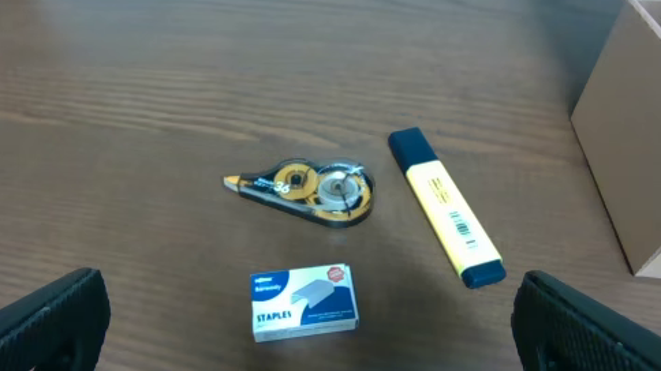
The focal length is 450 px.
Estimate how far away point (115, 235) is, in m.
0.273
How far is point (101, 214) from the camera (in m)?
0.285
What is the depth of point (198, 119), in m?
0.351
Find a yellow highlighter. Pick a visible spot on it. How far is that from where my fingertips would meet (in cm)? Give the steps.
Where the fingertips would meet: pixel (303, 295), depth: about 9.5 cm
Yellow highlighter: pixel (469, 246), depth: about 24.3 cm
Forward = object depth - fingertip depth = 24.3 - 9.5 = 14.8 cm
Right of the fingertips: about 9.0 cm
Down from the fingertips: about 2.5 cm
Distance = sqrt(forward^2 + right^2 + down^2) = sqrt(14.8^2 + 9.0^2 + 2.5^2) = 17.5 cm
